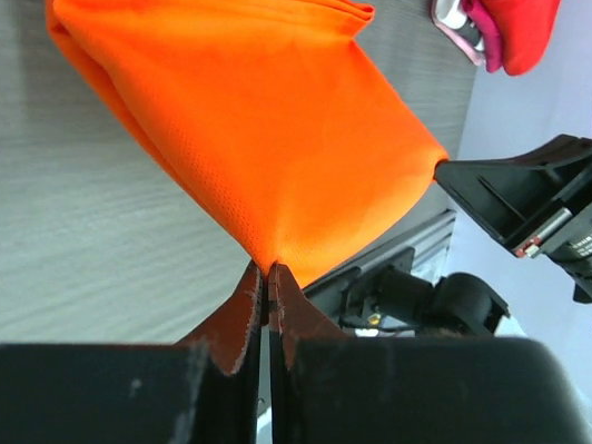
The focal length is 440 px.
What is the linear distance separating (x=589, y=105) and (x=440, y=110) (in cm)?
24.4

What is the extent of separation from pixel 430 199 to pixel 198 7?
0.549 metres

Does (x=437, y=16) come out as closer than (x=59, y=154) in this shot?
No

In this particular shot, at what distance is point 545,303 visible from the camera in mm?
770

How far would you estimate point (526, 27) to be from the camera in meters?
0.515

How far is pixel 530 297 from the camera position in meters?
0.784

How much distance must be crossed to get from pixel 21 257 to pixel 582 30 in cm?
77.4

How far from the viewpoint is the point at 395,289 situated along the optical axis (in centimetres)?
56.5

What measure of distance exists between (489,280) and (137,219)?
73.4 centimetres

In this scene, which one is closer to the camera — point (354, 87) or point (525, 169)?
point (354, 87)

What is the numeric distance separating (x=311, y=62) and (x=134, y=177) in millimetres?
139

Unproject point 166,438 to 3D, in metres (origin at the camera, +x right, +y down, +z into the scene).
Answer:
(-0.009, 0.015, 0.029)

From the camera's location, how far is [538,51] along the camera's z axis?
0.578 meters

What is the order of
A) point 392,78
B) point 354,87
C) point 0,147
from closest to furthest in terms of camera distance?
point 0,147 < point 354,87 < point 392,78

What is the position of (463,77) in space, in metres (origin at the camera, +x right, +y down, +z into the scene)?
(0.251, -0.217, 0.657)

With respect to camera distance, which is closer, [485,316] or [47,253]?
[47,253]

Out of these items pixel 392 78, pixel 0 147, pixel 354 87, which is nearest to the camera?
pixel 0 147

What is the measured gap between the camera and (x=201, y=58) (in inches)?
8.77

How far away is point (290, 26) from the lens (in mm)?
285

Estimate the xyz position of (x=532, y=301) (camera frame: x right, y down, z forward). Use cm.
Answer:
(41.5, 13.8, 78.2)

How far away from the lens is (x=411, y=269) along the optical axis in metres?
0.708

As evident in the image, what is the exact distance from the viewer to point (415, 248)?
696 millimetres

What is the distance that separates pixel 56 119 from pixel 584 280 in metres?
0.405
